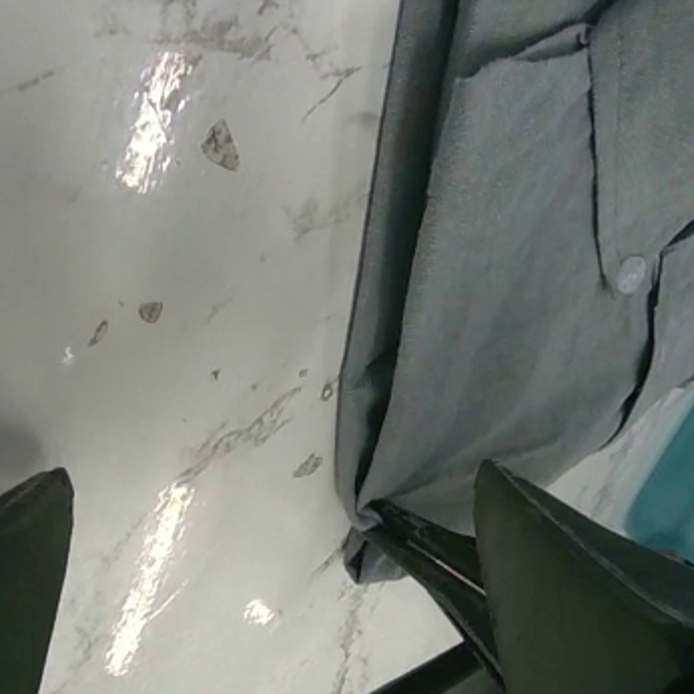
For alignment with the grey cloth at (656,57), is a left correction of the hand required? Format: JSON
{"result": false}

How much reach is still needed along the approach axis to get level with the grey cloth at (656,57) in mm? Format: JSON
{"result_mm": 110}

